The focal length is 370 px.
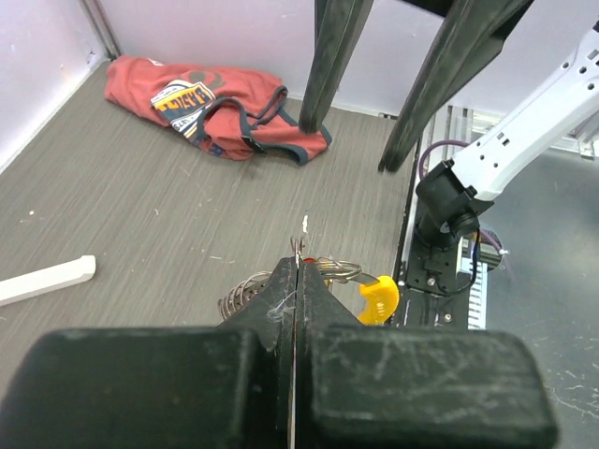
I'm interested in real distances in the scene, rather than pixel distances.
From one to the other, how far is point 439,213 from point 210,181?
0.38m

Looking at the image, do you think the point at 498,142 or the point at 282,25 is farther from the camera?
the point at 282,25

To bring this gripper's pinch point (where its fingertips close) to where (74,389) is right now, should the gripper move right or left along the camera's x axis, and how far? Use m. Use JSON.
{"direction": "left", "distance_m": 0.018}

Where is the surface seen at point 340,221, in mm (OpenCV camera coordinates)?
(66, -8, 597)

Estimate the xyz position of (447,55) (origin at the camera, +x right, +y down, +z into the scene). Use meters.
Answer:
(0.040, -0.046, 0.098)

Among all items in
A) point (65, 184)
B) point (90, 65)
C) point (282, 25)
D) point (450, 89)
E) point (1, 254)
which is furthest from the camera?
point (90, 65)

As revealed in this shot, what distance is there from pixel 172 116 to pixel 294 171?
0.25 m

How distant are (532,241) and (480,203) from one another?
20.5cm

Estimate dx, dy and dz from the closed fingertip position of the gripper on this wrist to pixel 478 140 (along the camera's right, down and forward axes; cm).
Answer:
(21.6, -11.9, 28.5)

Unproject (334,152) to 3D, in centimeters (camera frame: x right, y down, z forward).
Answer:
(6.4, -13.4, 67.2)

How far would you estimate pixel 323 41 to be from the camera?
104 mm

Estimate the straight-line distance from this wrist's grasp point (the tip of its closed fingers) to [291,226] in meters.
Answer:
0.44

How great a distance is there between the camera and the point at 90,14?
2.514 ft

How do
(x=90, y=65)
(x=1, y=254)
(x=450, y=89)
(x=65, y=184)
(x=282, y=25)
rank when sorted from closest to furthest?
(x=450, y=89) < (x=1, y=254) < (x=65, y=184) < (x=282, y=25) < (x=90, y=65)

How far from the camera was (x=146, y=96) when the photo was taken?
0.70 metres

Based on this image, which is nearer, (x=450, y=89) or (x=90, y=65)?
(x=450, y=89)

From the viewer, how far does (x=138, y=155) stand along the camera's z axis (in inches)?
26.30

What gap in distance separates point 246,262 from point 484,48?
467mm

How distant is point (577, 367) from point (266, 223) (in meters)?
0.48

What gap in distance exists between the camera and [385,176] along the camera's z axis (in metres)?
0.65

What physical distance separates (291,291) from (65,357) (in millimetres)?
76

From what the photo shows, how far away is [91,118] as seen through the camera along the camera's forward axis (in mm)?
717

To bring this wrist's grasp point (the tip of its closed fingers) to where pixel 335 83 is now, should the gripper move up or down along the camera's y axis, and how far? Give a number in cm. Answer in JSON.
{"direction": "up", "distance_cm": 6.0}

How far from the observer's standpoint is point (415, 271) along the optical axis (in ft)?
1.78

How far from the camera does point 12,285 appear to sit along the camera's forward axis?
517 mm

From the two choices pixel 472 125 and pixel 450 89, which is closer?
pixel 450 89

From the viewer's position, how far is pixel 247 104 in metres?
0.70
